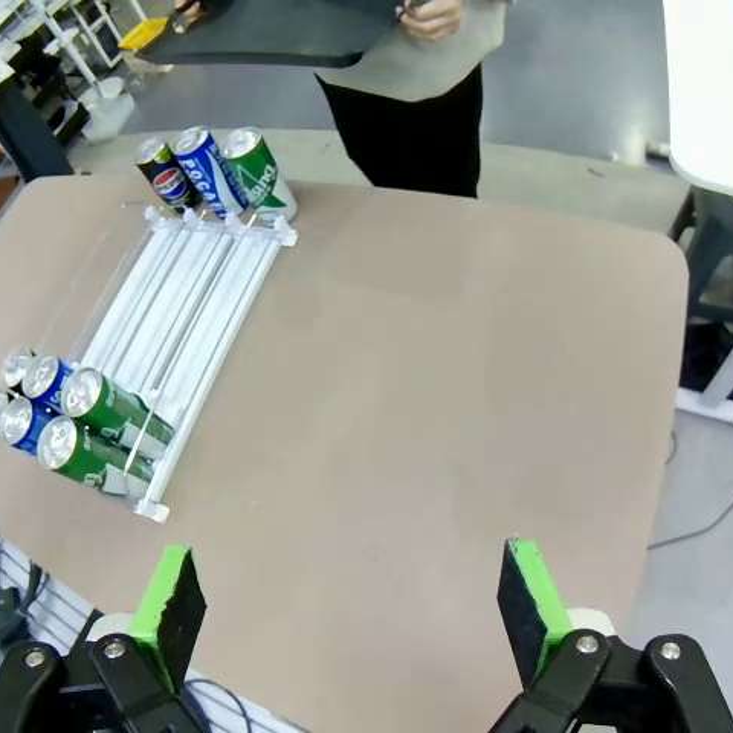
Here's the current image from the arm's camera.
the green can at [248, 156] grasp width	4.9 cm
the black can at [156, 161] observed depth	65.4 cm
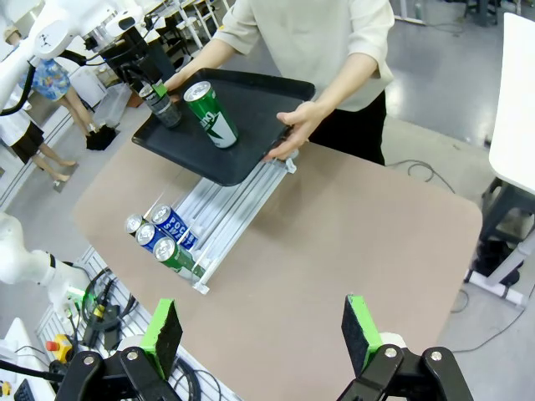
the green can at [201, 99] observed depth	50.7 cm
